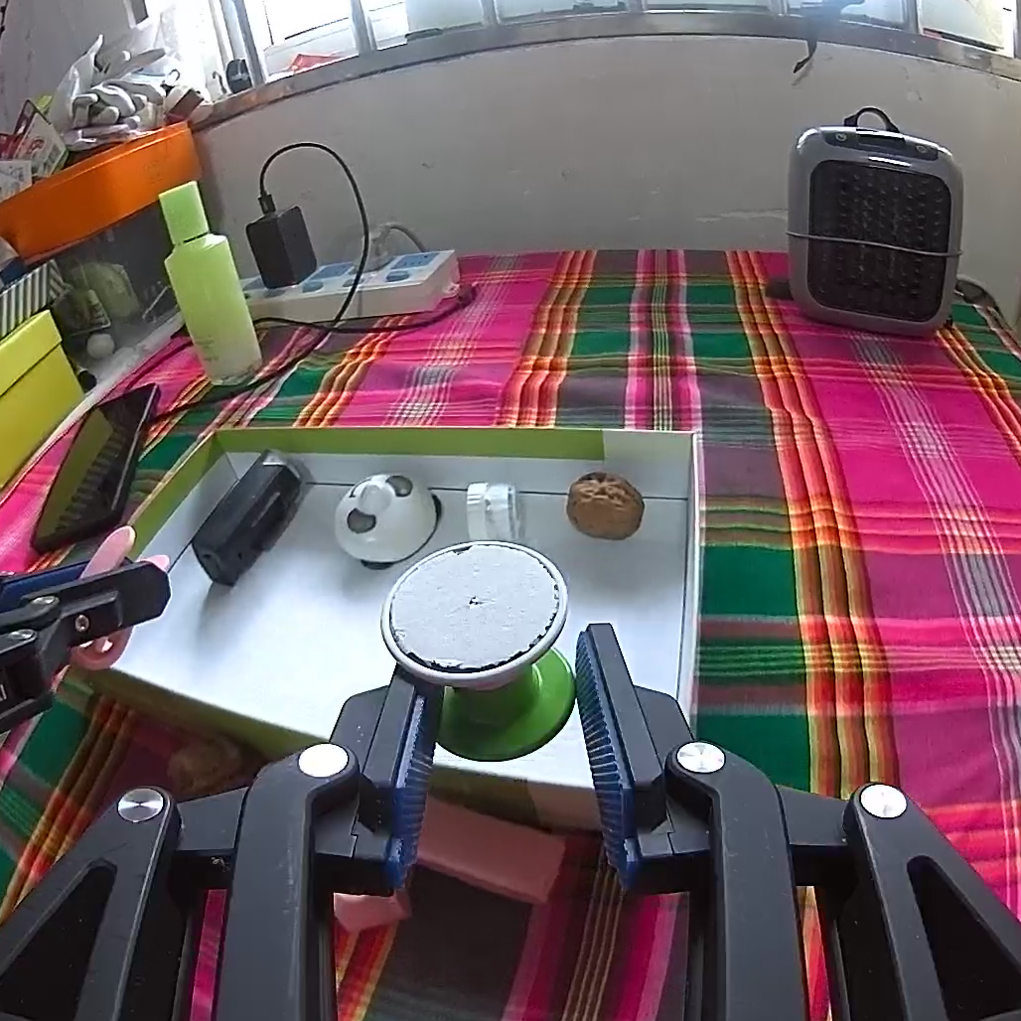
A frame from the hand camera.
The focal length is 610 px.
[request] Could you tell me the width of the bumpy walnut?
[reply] 2.9 cm
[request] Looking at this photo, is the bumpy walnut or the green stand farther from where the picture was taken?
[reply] The bumpy walnut
